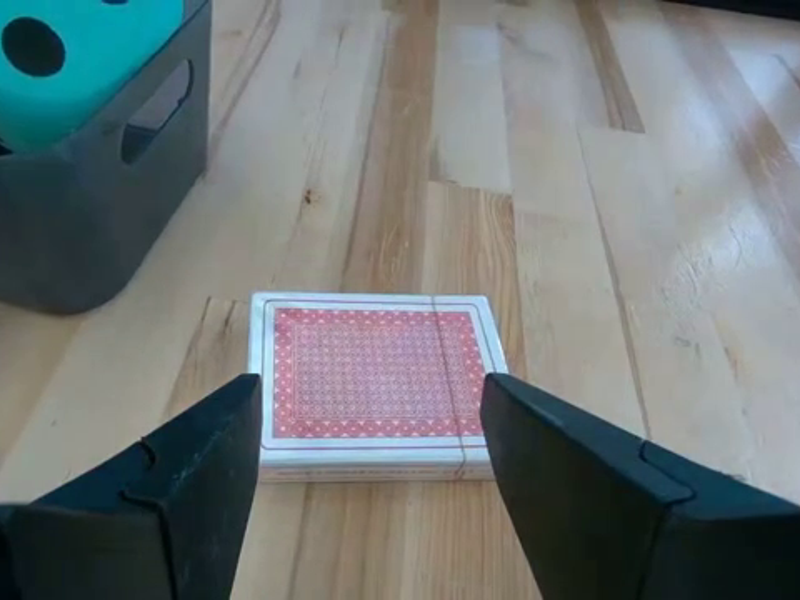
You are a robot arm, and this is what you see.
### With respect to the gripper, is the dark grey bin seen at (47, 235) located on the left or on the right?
Horizontally, the dark grey bin seen at (47, 235) is offset from the gripper to the left.

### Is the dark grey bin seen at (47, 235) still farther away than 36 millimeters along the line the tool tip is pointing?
Yes.

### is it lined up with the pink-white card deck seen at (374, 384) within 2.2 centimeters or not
No.

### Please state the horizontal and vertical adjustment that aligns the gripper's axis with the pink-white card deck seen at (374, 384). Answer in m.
The sideways and vertical offset from the gripper's axis to the pink-white card deck seen at (374, 384) is 0.004 meters to the right and 0.032 meters down.

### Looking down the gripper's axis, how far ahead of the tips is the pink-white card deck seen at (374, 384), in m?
Along the gripper's pointing direction, the pink-white card deck seen at (374, 384) lies ahead of the fingertips by 0.066 meters.

